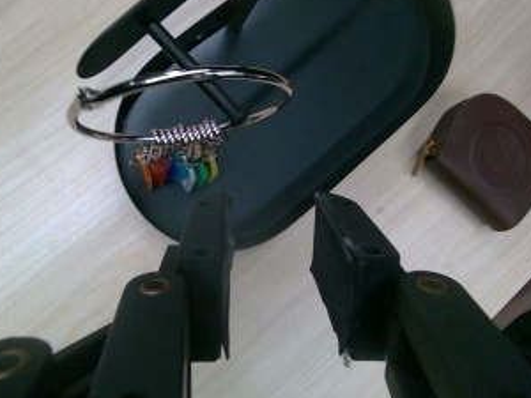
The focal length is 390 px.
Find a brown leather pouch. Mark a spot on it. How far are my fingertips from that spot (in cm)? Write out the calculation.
Where the fingertips would meet: at (268, 225), depth ~ 11.4 cm
Brown leather pouch: at (487, 153), depth ~ 31.4 cm
Forward = object depth - fingertip depth = 31.4 - 11.4 = 20.0 cm
Right of the fingertips ~ 19.7 cm
Down from the fingertips ~ -4.6 cm
Total distance = sqrt(forward**2 + right**2 + down**2) = sqrt(20.0**2 + 19.7**2 + (-4.6)**2) = 28.4 cm
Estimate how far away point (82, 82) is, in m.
0.28
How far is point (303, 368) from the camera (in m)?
0.32
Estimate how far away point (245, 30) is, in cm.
29.7
